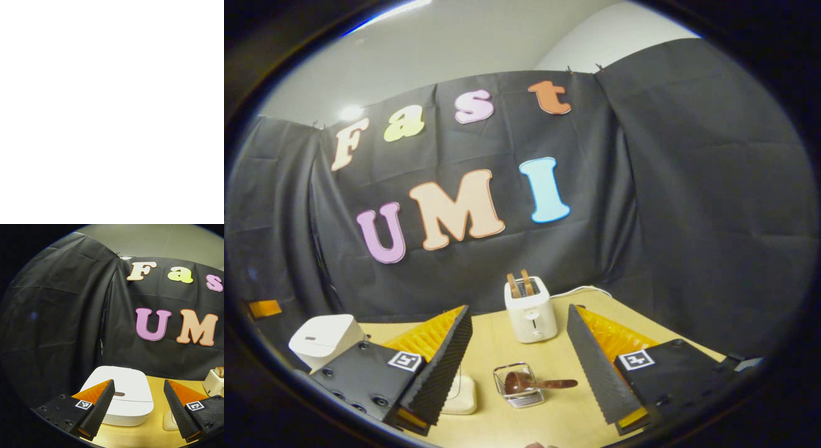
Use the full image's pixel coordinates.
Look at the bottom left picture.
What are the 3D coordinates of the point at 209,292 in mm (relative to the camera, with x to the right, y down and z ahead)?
(809, -469, 474)

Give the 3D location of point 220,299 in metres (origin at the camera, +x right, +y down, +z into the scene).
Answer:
(0.909, -0.397, 0.422)

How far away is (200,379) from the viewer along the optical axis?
532mm

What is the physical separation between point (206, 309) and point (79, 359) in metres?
1.166

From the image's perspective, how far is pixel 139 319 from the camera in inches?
31.58

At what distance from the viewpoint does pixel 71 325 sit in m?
0.662

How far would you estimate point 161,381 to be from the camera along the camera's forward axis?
1.991 ft

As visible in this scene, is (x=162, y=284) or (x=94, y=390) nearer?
(x=94, y=390)

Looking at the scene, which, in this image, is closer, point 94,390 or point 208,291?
point 94,390

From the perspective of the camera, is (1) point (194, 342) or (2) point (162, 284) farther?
(2) point (162, 284)

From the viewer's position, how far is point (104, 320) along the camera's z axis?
2.853ft

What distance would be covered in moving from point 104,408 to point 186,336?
0.793m

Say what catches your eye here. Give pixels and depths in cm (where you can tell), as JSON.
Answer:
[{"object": "table", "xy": [156, 392], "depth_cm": 48.0}, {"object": "cooker", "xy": [125, 398]}]

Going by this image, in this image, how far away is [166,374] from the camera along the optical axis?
70.6 centimetres

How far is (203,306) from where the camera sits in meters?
0.526

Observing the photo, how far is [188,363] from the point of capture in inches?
24.01

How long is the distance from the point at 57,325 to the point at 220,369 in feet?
3.565

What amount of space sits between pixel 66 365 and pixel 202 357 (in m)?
1.066
